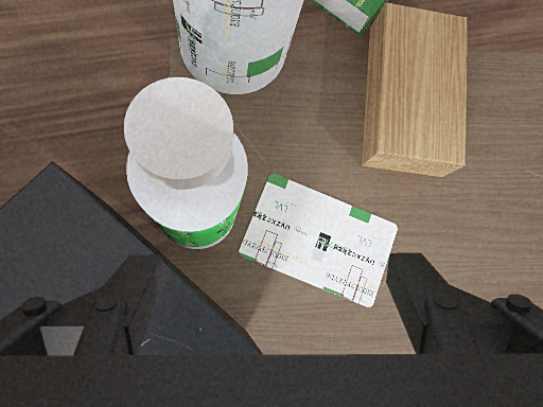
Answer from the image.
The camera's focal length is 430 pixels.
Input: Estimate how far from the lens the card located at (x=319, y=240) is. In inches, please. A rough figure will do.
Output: 10
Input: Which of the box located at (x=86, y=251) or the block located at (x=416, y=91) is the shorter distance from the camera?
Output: box
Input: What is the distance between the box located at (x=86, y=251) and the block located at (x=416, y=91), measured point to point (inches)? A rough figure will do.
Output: 8
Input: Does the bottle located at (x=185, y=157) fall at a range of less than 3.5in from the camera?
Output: No.
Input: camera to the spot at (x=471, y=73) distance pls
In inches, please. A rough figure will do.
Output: 12
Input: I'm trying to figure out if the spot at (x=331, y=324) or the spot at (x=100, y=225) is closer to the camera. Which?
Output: spot at (x=100, y=225)
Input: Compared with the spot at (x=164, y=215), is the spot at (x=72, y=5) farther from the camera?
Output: Yes.
